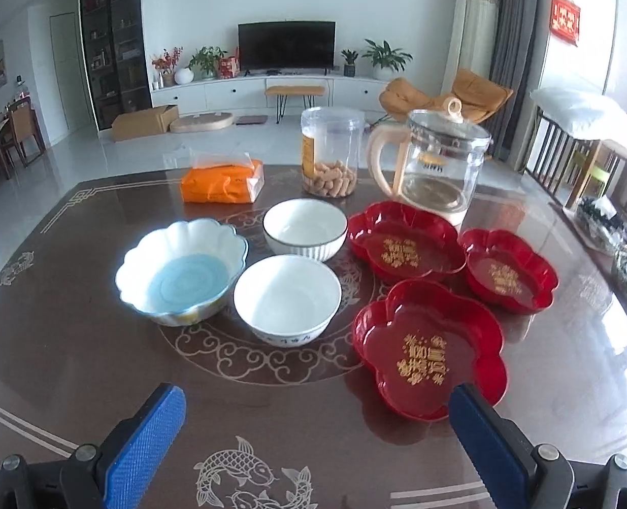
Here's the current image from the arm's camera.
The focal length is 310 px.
Pixel (202, 471) or the dark table @ (57, 373), farther from camera?

the dark table @ (57, 373)

Tell me the distance between pixel (202, 471) and the dark table @ (57, 373).

24.4cm

For pixel (276, 134) and pixel (483, 359), which is farther from the camera?

pixel (276, 134)

What's the distance from my viewpoint to pixel (306, 95)?

245.2cm

is pixel (381, 358) further away than 42cm from cam

no

